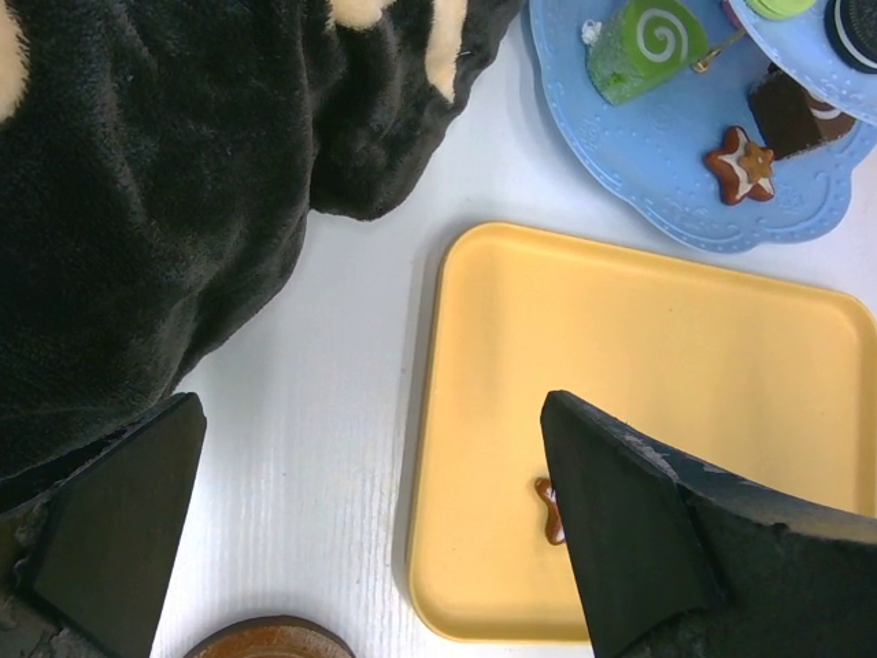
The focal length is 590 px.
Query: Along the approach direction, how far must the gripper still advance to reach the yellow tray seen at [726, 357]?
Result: 0.139 m
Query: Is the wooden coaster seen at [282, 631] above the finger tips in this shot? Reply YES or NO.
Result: NO
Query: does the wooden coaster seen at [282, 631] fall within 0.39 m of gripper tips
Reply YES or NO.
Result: YES
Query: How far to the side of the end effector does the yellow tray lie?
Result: 0.220 m to the right
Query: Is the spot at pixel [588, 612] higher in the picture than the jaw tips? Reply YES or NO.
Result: NO
